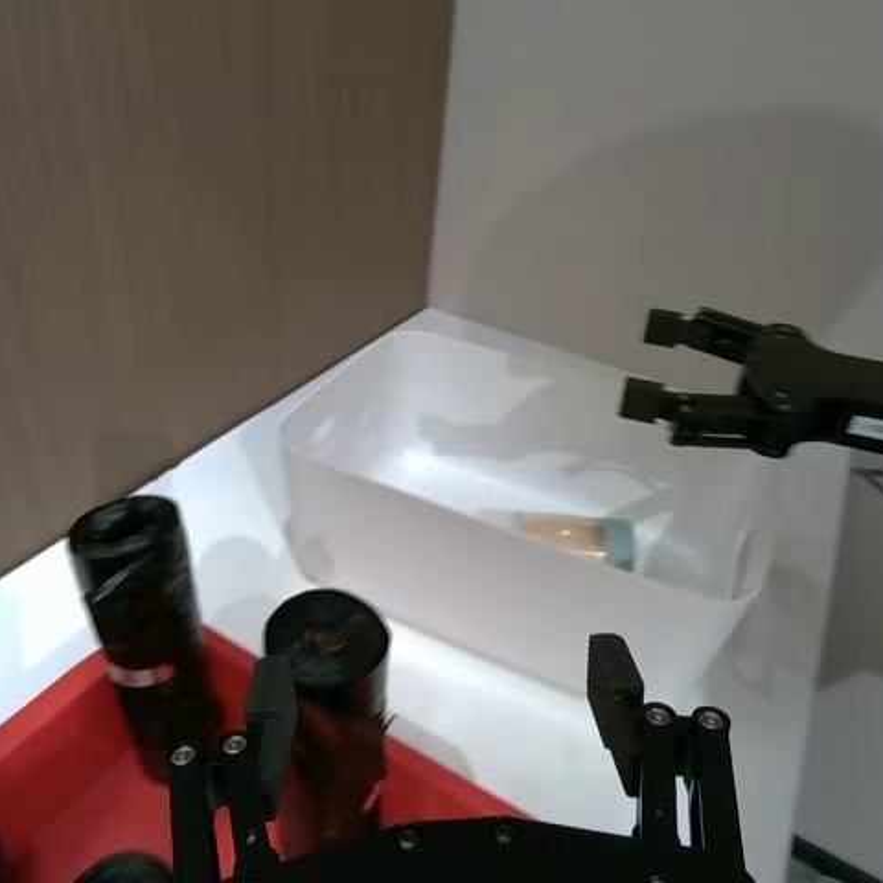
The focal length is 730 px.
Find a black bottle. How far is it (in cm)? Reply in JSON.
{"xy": [127, 543], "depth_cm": 29.9}
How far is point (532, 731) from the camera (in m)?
0.420
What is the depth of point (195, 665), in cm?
34.9
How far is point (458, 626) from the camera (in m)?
0.454
